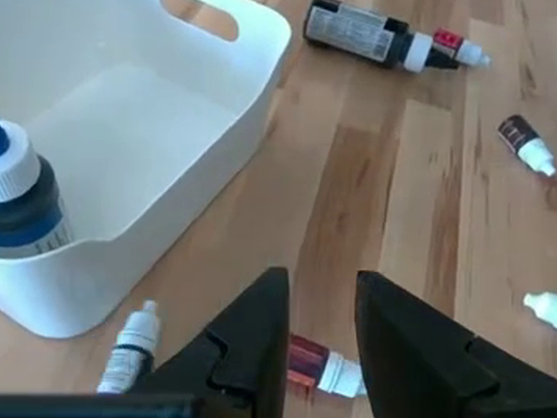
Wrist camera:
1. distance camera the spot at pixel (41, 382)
It's 22.3cm away.
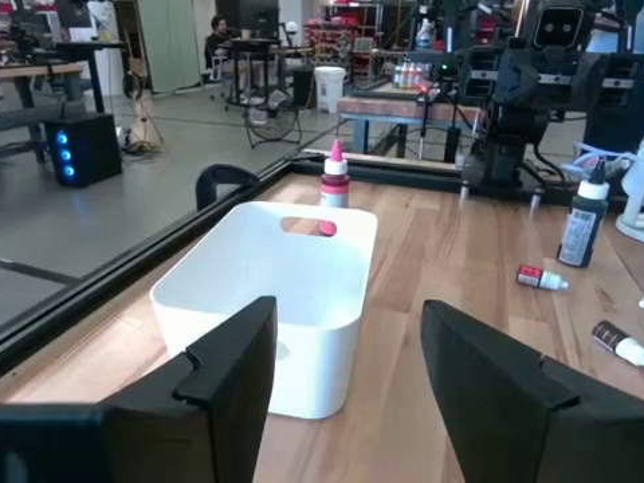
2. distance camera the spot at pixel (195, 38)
It's 583.4cm away.
